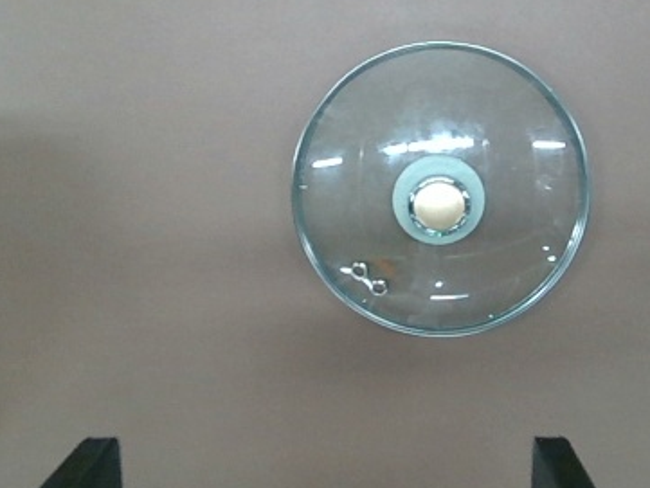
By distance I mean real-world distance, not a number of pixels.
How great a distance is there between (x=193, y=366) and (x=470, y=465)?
0.829 feet

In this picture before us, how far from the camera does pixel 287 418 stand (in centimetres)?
61.8

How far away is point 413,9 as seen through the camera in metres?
0.532

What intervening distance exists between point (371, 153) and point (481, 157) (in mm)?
88

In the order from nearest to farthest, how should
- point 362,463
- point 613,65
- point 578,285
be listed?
1. point 613,65
2. point 578,285
3. point 362,463

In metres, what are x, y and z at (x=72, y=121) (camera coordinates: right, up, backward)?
(-0.209, 0.102, -0.588)

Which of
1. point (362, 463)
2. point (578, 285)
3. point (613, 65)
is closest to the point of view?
point (613, 65)

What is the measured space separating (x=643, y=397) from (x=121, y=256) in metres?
0.454

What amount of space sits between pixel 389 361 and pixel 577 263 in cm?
17.5

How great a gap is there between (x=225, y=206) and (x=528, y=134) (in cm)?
25.3

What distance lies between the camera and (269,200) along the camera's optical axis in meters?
0.580

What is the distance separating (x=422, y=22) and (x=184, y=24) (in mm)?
191

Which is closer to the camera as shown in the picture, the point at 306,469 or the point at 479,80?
the point at 479,80

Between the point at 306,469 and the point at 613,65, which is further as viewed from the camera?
the point at 306,469

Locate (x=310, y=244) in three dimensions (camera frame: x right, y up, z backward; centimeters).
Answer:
(-1.1, 0.1, -58.1)

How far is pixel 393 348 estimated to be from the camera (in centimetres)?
59.3

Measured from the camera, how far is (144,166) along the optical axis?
58.8cm

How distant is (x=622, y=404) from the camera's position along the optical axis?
576 millimetres

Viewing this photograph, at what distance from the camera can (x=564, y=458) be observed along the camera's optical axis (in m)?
0.137

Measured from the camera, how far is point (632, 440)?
581mm

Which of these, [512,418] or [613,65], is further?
[512,418]

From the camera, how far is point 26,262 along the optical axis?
2.034ft

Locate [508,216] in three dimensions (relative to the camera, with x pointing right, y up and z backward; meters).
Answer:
(0.149, 0.022, -0.557)
